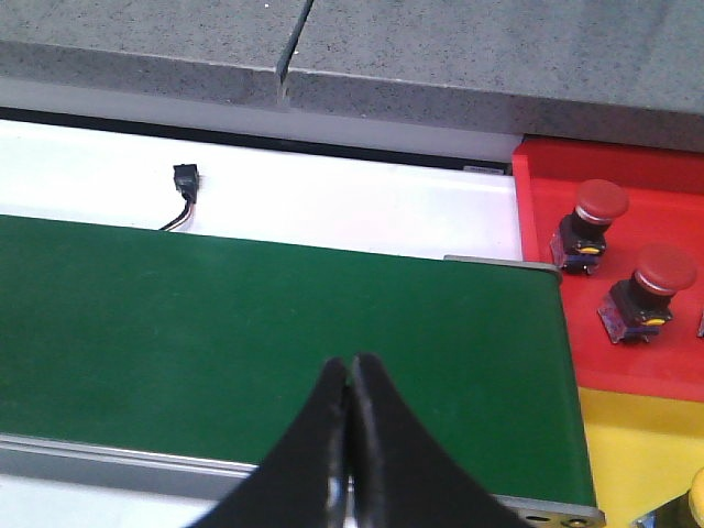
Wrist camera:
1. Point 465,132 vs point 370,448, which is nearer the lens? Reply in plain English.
Between point 370,448 and point 465,132, the nearer to the camera turns out to be point 370,448.
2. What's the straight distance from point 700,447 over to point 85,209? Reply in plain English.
The vector from point 700,447 to point 85,209 has a length of 0.506 m.
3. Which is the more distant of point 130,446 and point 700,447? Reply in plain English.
Between point 130,446 and point 700,447, the greater distance from the camera belongs to point 700,447.
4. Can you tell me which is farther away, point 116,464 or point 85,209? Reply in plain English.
Of point 116,464 and point 85,209, the one sitting further away is point 85,209.
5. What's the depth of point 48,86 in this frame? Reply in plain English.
The range from the camera to point 48,86 is 0.522 m.
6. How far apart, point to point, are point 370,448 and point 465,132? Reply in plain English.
distance from point 370,448 to point 465,132 is roughly 0.452 m
